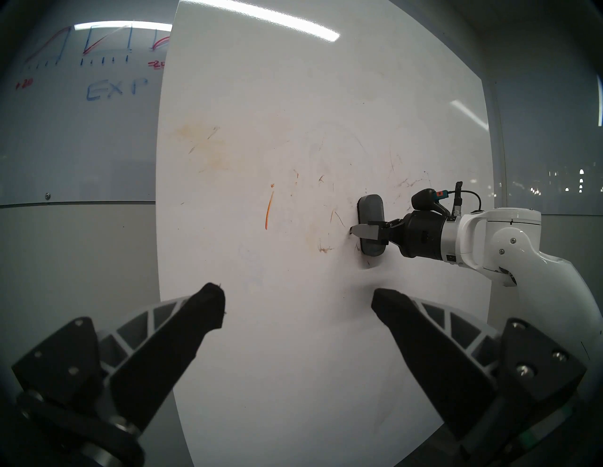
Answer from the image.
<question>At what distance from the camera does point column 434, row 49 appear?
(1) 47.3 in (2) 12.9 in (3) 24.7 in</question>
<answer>3</answer>
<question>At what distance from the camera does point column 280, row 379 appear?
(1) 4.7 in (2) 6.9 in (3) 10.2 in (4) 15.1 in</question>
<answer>4</answer>
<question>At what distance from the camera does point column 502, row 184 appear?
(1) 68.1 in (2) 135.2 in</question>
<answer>1</answer>
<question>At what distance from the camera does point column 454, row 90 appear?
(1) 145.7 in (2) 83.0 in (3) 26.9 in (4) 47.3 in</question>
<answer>3</answer>
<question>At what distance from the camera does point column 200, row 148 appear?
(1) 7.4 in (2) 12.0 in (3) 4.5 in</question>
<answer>2</answer>
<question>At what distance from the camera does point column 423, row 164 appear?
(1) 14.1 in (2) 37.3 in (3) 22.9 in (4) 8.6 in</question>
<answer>3</answer>
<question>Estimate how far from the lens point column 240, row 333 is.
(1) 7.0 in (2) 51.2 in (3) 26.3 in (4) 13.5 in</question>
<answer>4</answer>
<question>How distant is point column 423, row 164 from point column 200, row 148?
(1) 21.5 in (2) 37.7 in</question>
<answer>1</answer>
